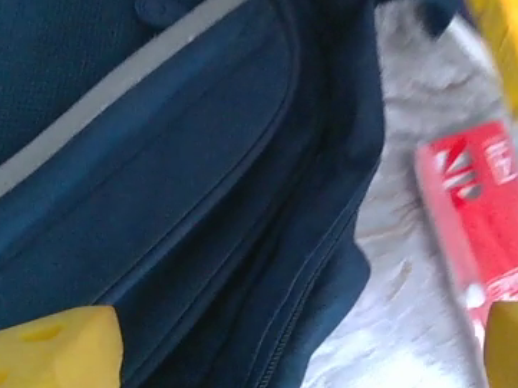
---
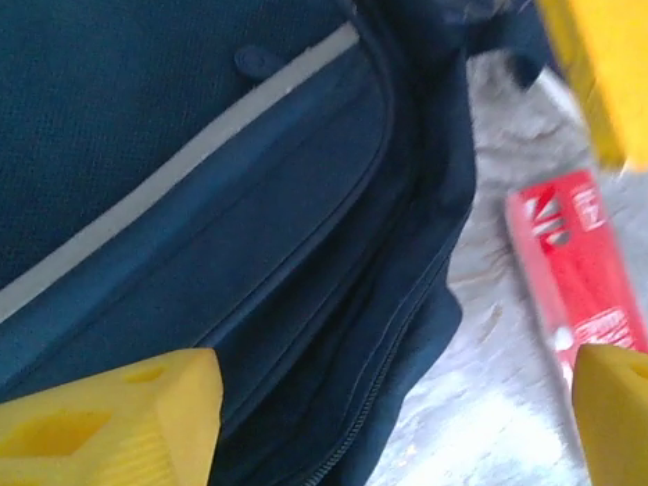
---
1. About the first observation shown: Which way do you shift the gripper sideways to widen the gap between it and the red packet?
left
